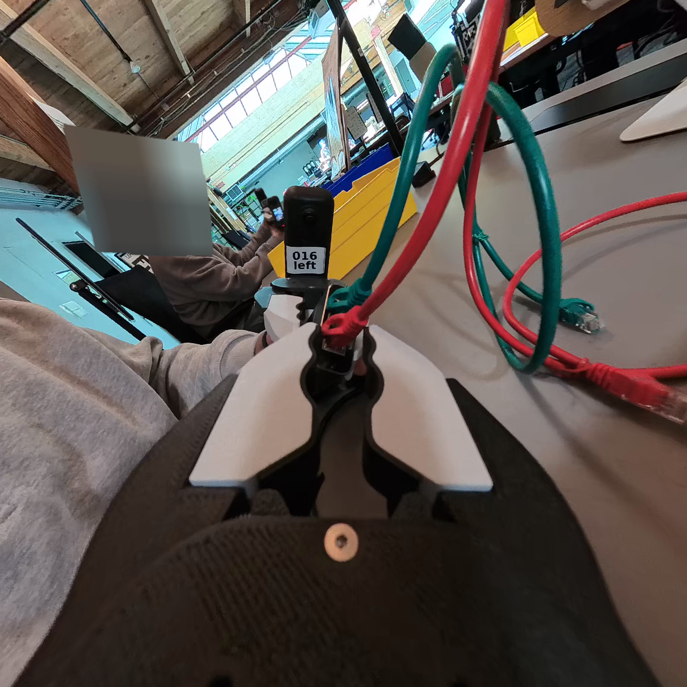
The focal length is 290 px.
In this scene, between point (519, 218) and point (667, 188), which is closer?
point (667, 188)

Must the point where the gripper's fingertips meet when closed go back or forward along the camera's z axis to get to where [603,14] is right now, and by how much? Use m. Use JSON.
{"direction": "forward", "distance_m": 0.113}

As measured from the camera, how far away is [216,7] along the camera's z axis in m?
4.30

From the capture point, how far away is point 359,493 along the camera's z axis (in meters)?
0.20

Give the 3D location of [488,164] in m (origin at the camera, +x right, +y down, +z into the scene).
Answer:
(0.269, -0.334, 0.536)

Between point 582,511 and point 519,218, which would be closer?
point 582,511

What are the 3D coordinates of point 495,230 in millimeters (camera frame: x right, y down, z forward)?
(181, -134, 343)

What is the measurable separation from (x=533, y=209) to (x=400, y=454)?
1.216 ft

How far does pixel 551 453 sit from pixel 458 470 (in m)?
0.12

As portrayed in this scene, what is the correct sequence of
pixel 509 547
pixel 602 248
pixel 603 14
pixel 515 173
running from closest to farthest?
pixel 509 547, pixel 602 248, pixel 603 14, pixel 515 173

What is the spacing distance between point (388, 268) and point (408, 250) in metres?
0.38

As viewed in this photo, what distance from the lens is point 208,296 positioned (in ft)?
3.75

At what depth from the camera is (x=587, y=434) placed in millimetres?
144

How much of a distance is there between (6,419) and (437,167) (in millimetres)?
902

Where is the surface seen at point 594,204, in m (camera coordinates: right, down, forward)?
(0.235, -0.130, 0.270)

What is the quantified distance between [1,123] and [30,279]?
193.7cm

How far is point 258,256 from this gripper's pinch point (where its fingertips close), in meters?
1.03

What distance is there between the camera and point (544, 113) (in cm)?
54.9

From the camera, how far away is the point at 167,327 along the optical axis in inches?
46.62

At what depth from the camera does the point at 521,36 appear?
1659mm

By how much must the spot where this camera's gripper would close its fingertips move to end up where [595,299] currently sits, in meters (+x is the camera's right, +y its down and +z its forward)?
(0.173, -0.023, 0.051)

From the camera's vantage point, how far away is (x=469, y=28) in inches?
66.48

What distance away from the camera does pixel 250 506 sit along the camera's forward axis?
0.214 ft

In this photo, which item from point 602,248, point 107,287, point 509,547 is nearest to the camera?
point 509,547

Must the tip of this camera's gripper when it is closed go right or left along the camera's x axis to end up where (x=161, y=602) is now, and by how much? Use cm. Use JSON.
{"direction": "left", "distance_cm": 2.7}

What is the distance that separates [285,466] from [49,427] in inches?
11.47
